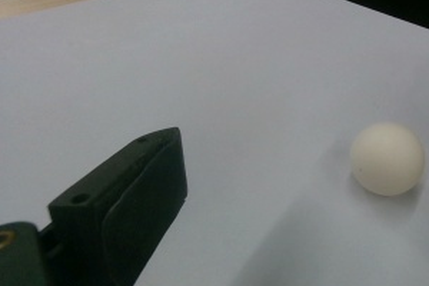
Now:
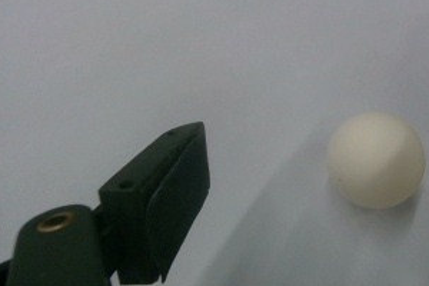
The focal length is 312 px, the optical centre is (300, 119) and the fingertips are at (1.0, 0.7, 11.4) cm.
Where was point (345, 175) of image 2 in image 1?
[365, 165]
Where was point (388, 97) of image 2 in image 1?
[397, 117]
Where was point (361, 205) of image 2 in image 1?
[375, 191]
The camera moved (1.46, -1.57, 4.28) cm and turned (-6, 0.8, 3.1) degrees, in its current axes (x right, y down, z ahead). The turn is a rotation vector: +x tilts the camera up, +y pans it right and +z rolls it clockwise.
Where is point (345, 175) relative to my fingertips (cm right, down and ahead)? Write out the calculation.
Match in image 1: (365, 165)
Lens distortion: small
Without the rotation = (365, 165) rotated by (6, -0.8, -3.1) degrees = (361, 129)
Parallax in y = 129 - 175 = -46 px
Pixels from centre = 129 - 119 = 10 px
Depth = (focal length * move down - pixels from centre * move ahead) / parallax = (312 * (-1.57) - 10 * 4.28) / (-46) = (-489.84 - 42.8) / (-46) = -532.64 / (-46) = 11.6 cm
Right of the camera = (x - centre x) * depth / focal length = (345 - 300) * 11.6 / 312 = 1.7 cm
Down from the camera = (y - centre y) * depth / focal length = (175 - 119) * 11.6 / 312 = 2.1 cm
Offset = (right, down, depth) - fingertips = (1.7, 2.1, 11.6) - (1.0, 0.7, 11.4) = (0.7, 1.4, 0.2) cm
Would the fingertips close on that exact spot? maybe
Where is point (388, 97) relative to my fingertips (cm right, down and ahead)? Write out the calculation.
Match in image 1: (397, 117)
Lens distortion: small
Without the rotation = (397, 117) rotated by (6, -0.8, -3.1) degrees = (392, 79)
Parallax in y = 79 - 97 = -18 px
Pixels from centre = 79 - 119 = -40 px
Depth = (focal length * move down - pixels from centre * move ahead) / parallax = (312 * (-1.57) - (-40) * 4.28) / (-18) = (-489.84 - (-171.2)) / (-18) = -318.64 / (-18) = 17.7 cm
Right of the camera = (x - centre x) * depth / focal length = (388 - 300) * 17.7 / 312 = 5.0 cm
Down from the camera = (y - centre y) * depth / focal length = (97 - 119) * 17.7 / 312 = -1.2 cm
Offset = (right, down, depth) - fingertips = (5.0, -1.2, 17.7) - (1.0, 0.7, 11.4) = (4.0, -1.9, 6.3) cm
Would the fingertips close on that exact spot? no
